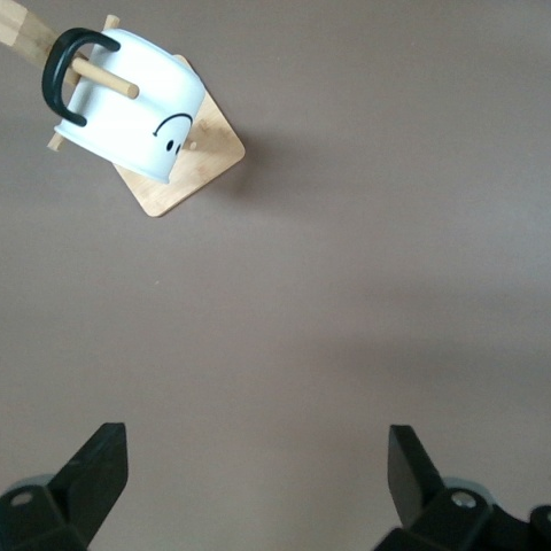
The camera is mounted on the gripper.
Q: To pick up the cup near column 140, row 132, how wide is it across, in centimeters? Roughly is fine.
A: about 11cm
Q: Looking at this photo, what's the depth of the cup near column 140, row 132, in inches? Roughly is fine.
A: about 13in
